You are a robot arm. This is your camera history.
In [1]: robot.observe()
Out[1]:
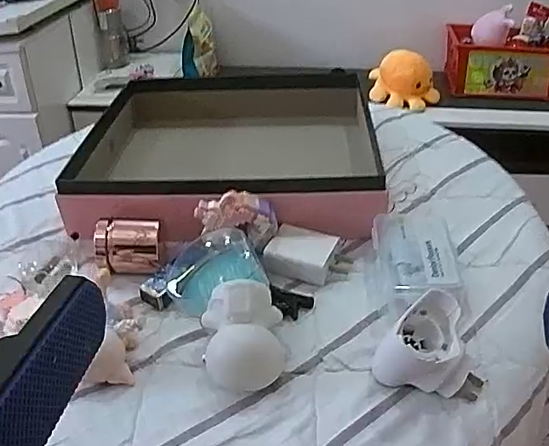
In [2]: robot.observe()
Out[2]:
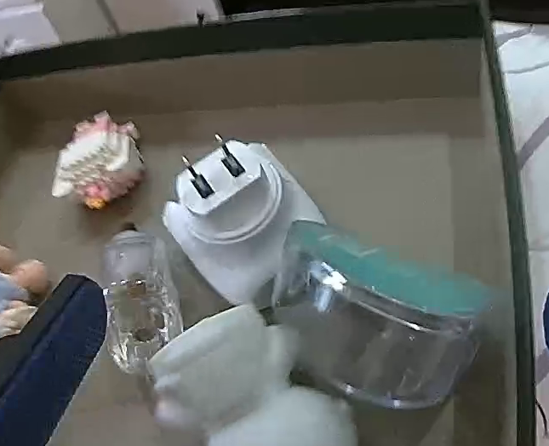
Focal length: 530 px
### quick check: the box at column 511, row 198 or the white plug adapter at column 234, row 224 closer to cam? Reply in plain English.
The box is closer.

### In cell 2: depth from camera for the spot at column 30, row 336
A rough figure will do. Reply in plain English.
Somewhere near 0.09m.

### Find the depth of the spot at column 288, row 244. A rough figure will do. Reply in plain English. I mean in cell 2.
Depth: 0.17m.

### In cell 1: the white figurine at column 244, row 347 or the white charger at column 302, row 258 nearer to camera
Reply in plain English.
The white figurine, it seems.

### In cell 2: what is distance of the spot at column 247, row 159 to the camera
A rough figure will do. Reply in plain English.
About 0.17m.

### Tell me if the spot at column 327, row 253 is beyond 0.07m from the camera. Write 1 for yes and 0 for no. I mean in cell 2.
1

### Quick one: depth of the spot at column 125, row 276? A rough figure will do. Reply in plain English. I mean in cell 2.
Estimated at 0.19m.

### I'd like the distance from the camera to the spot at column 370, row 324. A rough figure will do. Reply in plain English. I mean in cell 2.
0.14m from the camera.

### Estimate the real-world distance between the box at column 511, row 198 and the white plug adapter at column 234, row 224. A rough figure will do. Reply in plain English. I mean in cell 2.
Around 0.09m, point to point.

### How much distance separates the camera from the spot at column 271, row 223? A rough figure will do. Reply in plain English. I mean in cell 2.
Around 0.18m.

